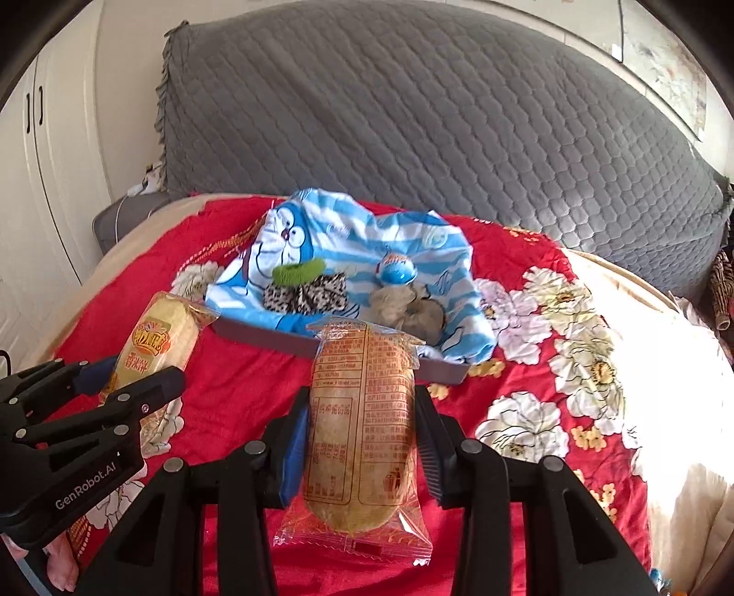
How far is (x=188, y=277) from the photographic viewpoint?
370 millimetres

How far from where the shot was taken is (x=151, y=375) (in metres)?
0.117

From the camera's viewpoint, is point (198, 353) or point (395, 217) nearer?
point (198, 353)

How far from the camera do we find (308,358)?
0.303 m

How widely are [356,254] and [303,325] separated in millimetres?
191

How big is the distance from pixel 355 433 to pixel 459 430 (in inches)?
1.39

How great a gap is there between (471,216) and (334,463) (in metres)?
0.664

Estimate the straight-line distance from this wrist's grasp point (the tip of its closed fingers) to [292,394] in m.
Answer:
0.161

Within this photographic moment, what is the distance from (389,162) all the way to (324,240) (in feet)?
0.976

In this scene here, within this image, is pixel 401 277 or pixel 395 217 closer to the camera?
pixel 401 277

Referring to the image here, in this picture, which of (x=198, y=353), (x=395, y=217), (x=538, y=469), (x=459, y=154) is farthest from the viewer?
(x=459, y=154)

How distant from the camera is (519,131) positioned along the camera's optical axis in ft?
1.529

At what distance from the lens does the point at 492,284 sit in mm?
392

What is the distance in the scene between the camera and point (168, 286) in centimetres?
35.6

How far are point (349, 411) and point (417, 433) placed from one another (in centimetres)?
2.6

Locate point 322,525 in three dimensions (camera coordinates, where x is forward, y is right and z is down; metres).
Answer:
(0.078, -0.015, 0.072)

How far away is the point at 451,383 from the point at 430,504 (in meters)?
0.127

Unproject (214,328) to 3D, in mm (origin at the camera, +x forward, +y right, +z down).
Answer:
(310, -184, 9)

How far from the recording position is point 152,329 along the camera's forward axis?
0.443 feet

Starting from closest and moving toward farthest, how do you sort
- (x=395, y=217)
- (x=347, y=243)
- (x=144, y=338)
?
1. (x=144, y=338)
2. (x=395, y=217)
3. (x=347, y=243)

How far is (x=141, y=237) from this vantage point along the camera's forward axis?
472 millimetres

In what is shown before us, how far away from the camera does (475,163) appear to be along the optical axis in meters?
0.540

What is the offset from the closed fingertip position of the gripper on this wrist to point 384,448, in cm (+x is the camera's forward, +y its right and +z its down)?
(-4.1, 0.6, 0.7)

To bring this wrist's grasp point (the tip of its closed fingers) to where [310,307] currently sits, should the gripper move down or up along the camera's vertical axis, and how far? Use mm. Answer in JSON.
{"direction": "up", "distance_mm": 52}

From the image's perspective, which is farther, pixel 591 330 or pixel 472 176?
pixel 472 176

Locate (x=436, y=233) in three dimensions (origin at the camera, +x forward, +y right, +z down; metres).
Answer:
(0.379, 0.103, -0.124)

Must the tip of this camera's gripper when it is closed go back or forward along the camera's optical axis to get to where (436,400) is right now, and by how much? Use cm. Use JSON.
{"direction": "forward", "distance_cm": 13.9}
